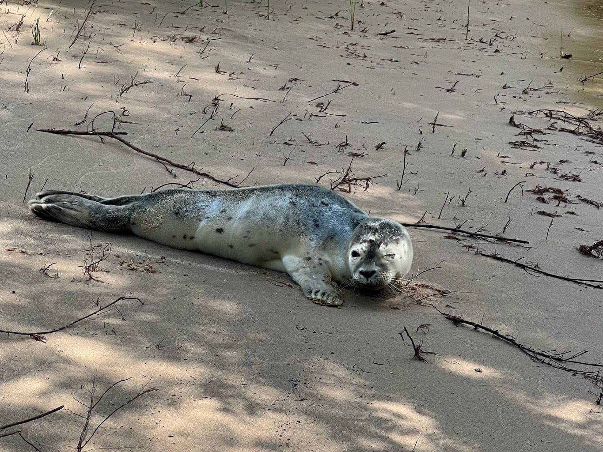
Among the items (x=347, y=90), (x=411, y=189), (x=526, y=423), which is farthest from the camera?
(x=347, y=90)

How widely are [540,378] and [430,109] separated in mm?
6345

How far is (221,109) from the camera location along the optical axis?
8.71 meters

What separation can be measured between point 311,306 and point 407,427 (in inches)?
54.0

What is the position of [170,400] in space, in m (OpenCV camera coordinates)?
(-0.61, 0.82, 3.32)

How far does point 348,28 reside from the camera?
13.5 m

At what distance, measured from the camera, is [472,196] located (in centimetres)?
731

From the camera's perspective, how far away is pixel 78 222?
5423 mm

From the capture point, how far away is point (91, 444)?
2.94 m

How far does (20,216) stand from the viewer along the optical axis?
17.5 ft

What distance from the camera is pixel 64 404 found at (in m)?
3.14

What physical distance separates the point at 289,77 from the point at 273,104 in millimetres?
1293

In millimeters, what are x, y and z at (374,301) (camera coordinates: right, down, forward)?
(510, 530, 4930)

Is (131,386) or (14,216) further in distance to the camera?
(14,216)

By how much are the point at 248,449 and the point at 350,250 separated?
2.13 metres

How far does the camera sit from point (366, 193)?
706 cm

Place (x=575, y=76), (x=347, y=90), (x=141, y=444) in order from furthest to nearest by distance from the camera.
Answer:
(x=575, y=76) → (x=347, y=90) → (x=141, y=444)

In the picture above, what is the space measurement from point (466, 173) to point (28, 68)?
5.42 meters

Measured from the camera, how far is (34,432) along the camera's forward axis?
9.66 feet

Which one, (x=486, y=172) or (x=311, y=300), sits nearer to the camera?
(x=311, y=300)

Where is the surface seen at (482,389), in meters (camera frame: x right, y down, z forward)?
(1.00, 0.90, 3.86)

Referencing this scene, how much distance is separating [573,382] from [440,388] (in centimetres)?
87

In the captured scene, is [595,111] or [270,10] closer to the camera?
[595,111]
